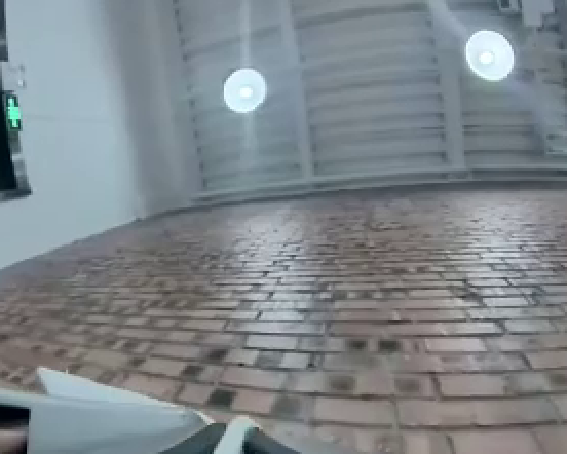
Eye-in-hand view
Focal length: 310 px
Prompt: the depth at the spot at (x=305, y=183) in m?
Response: 4.07

Prompt: Is it more than 1 meter from the camera to the spot at (x=7, y=247)? Reply YES or NO.
Response: YES

Prompt: What is the direct line distance between the spot at (x=459, y=175) and the spot at (x=132, y=253) in m?
Response: 3.79

Prompt: Taking 1.8 meters as the threshold, is the spot at (x=459, y=175) beyond it from the camera? Reply YES or NO.
Response: YES

Prompt: Tell me the distance between the camera and the spot at (x=64, y=54). Report lengths in m.
Response: 2.58

Prompt: The spot at (x=518, y=401) — depth in m?
Response: 0.37

